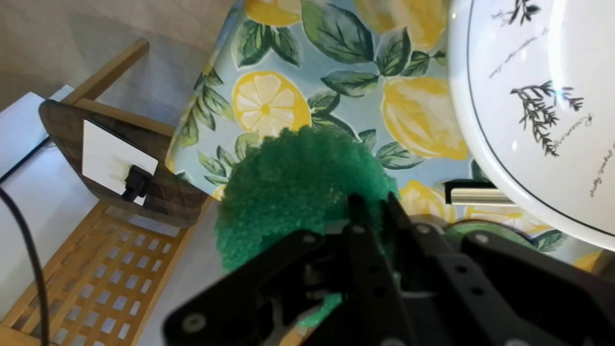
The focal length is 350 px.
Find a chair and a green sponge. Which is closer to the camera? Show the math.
Chair: pixel (116, 250), depth ≈ 116.0 cm
Green sponge: pixel (288, 182), depth ≈ 15.2 cm
Depths: 15.2 < 116.0
Closer to the camera: green sponge
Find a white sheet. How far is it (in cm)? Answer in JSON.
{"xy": [108, 158], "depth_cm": 100.4}
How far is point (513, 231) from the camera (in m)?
0.330
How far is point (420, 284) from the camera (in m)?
0.114
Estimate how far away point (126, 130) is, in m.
0.928
